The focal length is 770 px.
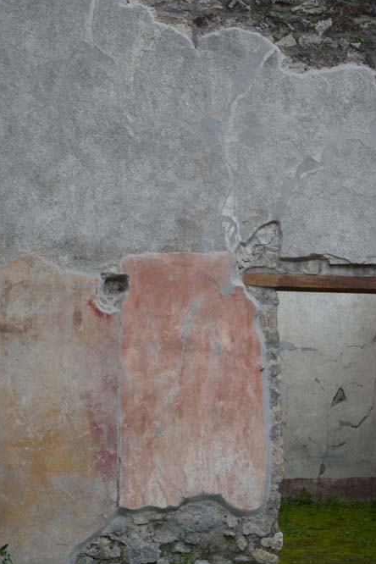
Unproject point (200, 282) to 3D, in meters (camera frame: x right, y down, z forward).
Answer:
(0.07, 0.00, 4.33)

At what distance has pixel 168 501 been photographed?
4.18 metres

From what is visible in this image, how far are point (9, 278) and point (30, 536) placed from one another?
1.40m

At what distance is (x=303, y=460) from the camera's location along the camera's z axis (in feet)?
27.2

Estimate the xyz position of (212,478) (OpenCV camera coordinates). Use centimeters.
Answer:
(14, 110, 426)

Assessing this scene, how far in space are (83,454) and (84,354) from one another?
55 cm

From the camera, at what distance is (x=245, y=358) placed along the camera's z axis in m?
4.36

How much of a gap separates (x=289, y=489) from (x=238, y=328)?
4.41 m

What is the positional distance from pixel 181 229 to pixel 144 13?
1230 mm

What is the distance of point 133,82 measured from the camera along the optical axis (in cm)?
437

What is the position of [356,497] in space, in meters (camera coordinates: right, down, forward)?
(1.83, 2.34, 8.25)

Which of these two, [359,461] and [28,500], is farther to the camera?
[359,461]

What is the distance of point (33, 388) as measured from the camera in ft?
13.5

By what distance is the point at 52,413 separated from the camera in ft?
13.5

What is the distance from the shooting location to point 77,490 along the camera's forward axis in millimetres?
4103

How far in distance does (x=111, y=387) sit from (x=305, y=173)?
166cm

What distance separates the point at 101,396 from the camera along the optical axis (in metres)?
4.19

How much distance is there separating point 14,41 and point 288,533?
4.62m

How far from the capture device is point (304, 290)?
179 inches

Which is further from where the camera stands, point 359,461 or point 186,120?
point 359,461
